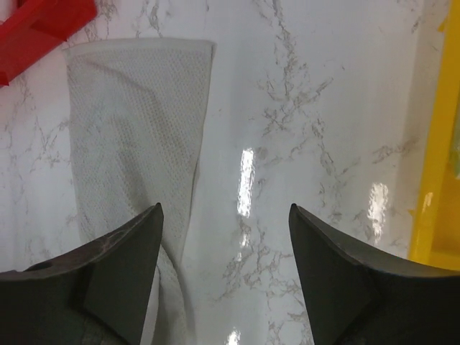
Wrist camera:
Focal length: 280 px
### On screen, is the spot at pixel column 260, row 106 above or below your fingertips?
The spot at pixel column 260, row 106 appears above the fingertips in the photo.

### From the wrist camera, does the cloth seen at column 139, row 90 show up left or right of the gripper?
Left, I think.

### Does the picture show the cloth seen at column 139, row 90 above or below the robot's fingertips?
In the picture, the cloth seen at column 139, row 90 is above the robot's fingertips.

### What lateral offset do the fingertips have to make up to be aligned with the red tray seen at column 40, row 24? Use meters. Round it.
I'd say 0.23 meters to the left.

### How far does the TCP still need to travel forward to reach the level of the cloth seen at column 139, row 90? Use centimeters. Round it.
About 23 centimeters.

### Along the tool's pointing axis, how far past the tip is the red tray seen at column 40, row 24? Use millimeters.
Approximately 282 millimeters.

